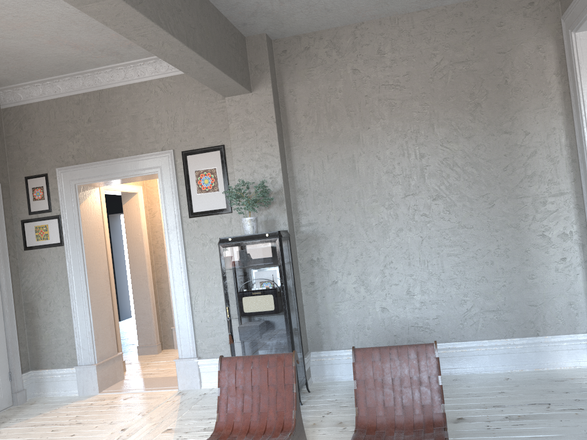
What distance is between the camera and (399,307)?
184 inches

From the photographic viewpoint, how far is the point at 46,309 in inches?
214

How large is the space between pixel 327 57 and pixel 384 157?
43.1 inches

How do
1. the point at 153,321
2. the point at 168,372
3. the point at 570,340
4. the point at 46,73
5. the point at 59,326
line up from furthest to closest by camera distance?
the point at 153,321, the point at 168,372, the point at 59,326, the point at 46,73, the point at 570,340

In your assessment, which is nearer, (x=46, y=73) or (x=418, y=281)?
(x=418, y=281)

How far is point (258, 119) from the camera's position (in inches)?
186

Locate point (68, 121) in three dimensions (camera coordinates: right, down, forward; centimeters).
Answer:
(-261, -104, 536)

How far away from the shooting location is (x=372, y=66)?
185 inches

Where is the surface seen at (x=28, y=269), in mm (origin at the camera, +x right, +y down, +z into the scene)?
(-3089, 535, 5475)

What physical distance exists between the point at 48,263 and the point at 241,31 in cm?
319

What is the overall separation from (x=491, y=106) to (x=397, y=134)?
85 centimetres

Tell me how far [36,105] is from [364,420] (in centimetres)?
477

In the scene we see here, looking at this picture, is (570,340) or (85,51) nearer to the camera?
(570,340)

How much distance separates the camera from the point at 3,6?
12.0ft

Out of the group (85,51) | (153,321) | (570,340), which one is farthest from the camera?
(153,321)

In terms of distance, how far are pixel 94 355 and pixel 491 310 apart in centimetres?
401

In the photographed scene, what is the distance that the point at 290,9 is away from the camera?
4264mm

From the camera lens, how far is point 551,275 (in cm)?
440

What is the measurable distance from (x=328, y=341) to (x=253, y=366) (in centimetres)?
175

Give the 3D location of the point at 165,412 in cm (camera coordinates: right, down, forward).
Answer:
(-131, 169, 445)

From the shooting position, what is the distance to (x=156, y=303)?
7.09m

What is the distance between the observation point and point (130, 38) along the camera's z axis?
3.18 metres

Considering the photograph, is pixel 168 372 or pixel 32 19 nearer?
pixel 32 19
